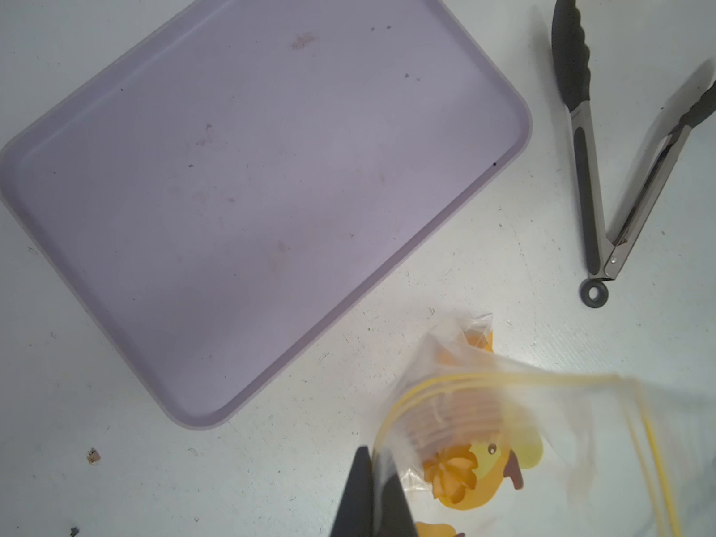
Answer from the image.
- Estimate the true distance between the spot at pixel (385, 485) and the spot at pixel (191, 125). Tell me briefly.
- My estimate is 30 cm.
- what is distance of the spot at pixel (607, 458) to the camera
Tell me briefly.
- Its depth is about 27 cm.
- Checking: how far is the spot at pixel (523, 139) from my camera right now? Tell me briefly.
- Roughly 28 cm.
